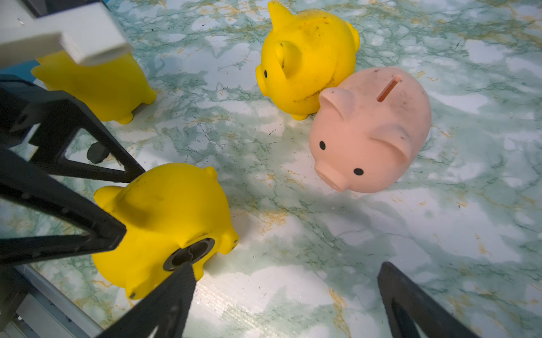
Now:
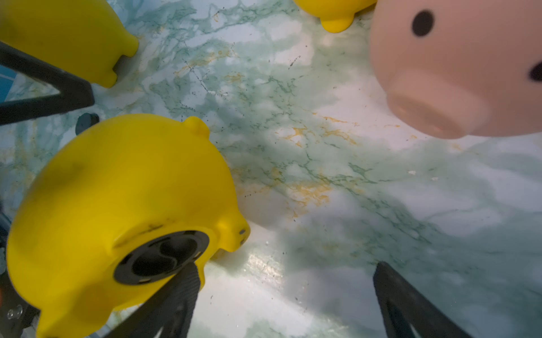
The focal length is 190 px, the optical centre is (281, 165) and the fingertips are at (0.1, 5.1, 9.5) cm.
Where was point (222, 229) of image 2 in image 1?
[224, 239]
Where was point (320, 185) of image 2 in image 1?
[281, 212]
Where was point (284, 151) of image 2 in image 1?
[260, 188]
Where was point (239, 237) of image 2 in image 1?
[233, 244]
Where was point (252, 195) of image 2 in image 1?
[235, 216]
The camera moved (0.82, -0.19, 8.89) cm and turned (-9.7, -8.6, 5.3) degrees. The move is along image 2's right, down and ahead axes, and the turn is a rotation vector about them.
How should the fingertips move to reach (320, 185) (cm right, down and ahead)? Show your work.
Match in image 1: (281, 212)
Lens distortion: small
Without the rotation = (281, 212) rotated by (9.7, 8.6, -5.3) degrees = (312, 178)
Shift in x = 312 - 320 = -8 px, too small to triangulate
Estimated depth ~ 14.5 cm
Right of the camera = (x - centre x) * depth / focal length = (320 - 281) * 14.5 / 190 = 3.0 cm
Down from the camera = (y - centre y) * depth / focal length = (185 - 165) * 14.5 / 190 = 1.5 cm
Offset = (right, down, depth) - fingertips = (3.0, 1.5, 14.5) - (0.1, 5.1, 9.5) = (2.9, -3.6, 5.0) cm
Is that point where the fingertips would close? no
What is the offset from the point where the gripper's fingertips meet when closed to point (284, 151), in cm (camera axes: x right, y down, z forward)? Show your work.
Match in image 1: (260, 188)
Lens distortion: small
Without the rotation = (260, 188) rotated by (9.7, 8.6, -5.3) degrees = (289, 156)
Shift in x = 289 - 284 = 5 px, too small to triangulate
Estimated depth ~ 15.9 cm
Right of the camera = (x - centre x) * depth / focal length = (284 - 281) * 15.9 / 190 = 0.3 cm
Down from the camera = (y - centre y) * depth / focal length = (151 - 165) * 15.9 / 190 = -1.2 cm
Offset = (right, down, depth) - fingertips = (0.3, -1.2, 15.9) - (0.1, 5.1, 9.5) = (0.2, -6.3, 6.4) cm
Is that point where the fingertips would close? no
